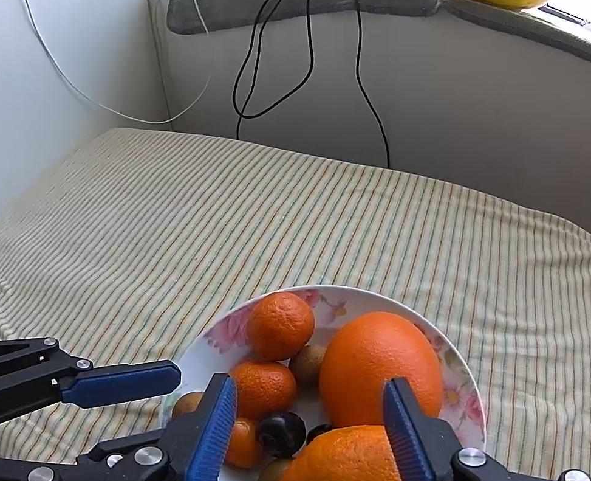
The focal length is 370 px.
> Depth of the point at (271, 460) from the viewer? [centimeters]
Approximately 17.6 cm.
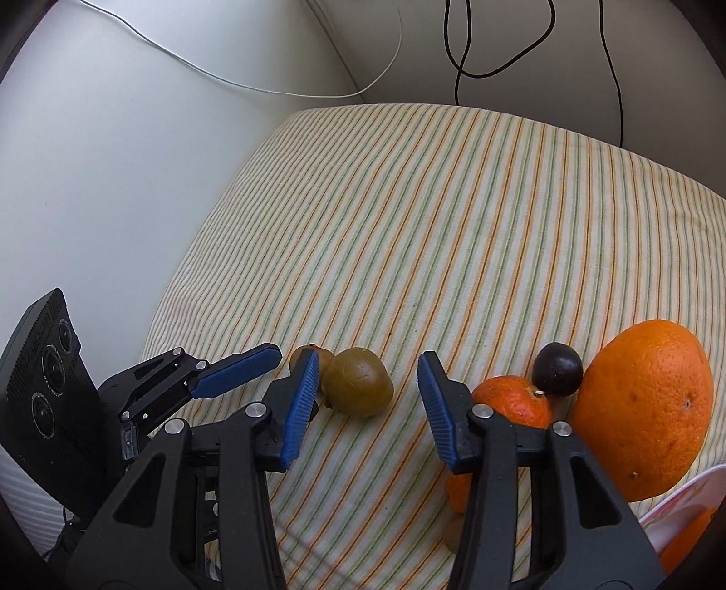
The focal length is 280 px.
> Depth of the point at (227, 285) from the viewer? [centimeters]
Approximately 21.8 cm.
